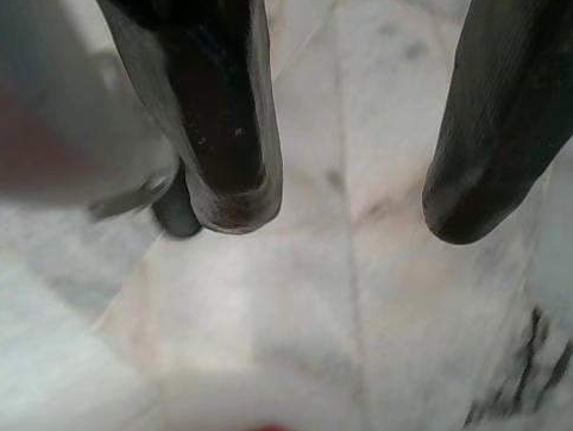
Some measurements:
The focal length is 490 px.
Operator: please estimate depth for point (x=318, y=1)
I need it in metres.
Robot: 0.697
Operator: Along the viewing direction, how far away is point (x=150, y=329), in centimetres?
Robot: 60.6
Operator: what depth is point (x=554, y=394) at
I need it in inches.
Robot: 24.3
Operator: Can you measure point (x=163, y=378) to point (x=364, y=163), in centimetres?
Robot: 37.5
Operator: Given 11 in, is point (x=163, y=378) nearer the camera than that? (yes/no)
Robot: no
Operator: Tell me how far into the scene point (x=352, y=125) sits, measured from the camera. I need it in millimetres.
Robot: 662
